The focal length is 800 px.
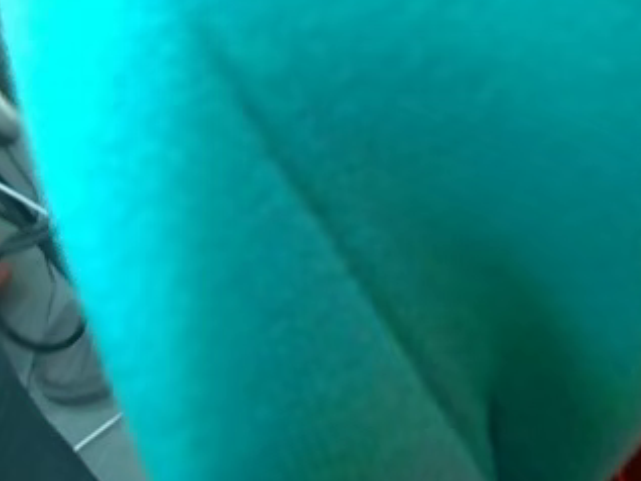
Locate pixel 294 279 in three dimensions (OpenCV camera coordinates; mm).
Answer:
(-2, 2, 50)

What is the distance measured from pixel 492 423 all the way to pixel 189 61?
0.111 feet

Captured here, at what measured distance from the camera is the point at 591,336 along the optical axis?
0.056 m

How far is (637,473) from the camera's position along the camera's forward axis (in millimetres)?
62

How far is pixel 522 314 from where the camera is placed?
56 millimetres

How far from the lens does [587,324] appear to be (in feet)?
0.183

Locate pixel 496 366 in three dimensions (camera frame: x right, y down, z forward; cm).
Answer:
(1.3, 0.9, 5.7)

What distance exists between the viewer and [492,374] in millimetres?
58

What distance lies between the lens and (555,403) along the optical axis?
59mm

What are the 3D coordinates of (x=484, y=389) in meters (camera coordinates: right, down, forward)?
(0.012, 0.011, 0.058)

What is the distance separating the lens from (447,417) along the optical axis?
0.181 feet

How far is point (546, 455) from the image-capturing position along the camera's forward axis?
0.060m

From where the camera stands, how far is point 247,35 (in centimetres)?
4.7
